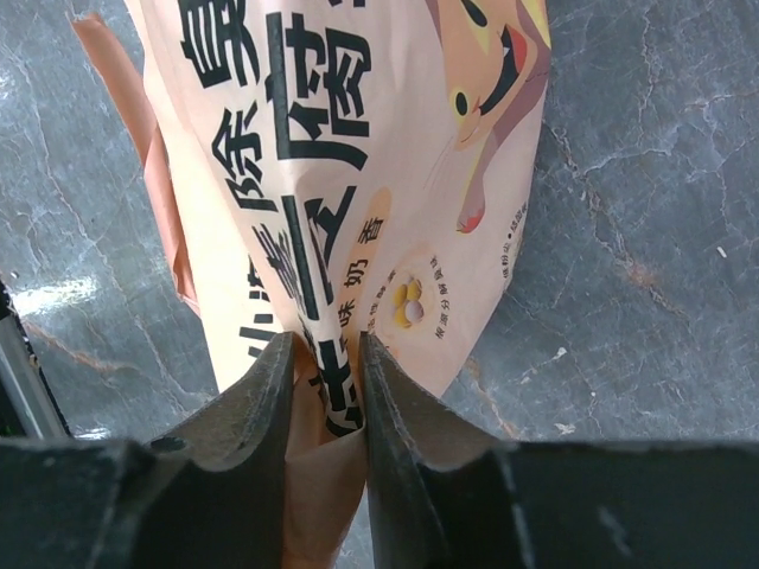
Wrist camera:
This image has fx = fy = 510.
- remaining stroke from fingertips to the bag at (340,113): 1.5 cm
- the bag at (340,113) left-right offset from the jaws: right 0.4 cm
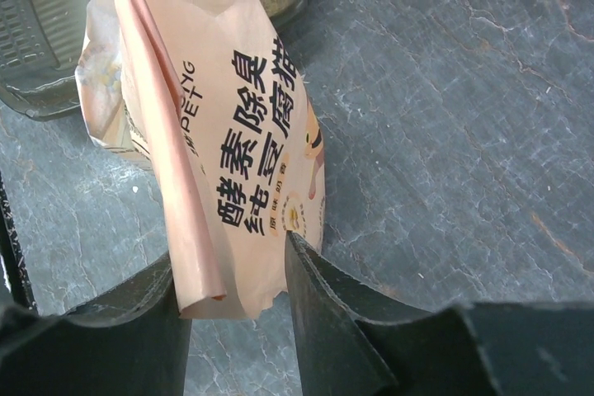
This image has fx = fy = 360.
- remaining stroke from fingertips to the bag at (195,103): 3.2 cm
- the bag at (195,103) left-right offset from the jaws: left 1.7 cm
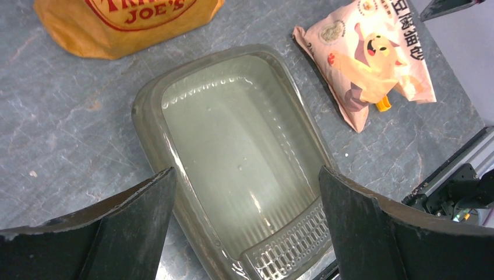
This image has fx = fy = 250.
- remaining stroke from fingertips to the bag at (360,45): 34.9 cm
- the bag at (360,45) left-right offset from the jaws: right 20.6 cm
